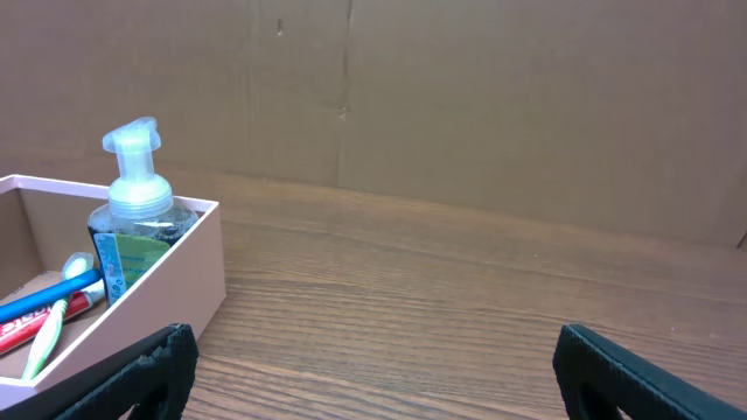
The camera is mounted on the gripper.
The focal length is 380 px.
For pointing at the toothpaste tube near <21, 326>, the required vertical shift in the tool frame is down.
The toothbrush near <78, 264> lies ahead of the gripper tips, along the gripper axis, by 209 millimeters.
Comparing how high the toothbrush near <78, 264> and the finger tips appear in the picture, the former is higher.
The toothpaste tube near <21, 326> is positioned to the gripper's left.
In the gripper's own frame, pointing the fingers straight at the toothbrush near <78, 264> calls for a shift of 261 millimeters left and 113 millimeters down.
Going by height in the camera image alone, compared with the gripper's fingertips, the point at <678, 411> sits lower.
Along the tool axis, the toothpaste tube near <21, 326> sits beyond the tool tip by 151 millimeters.
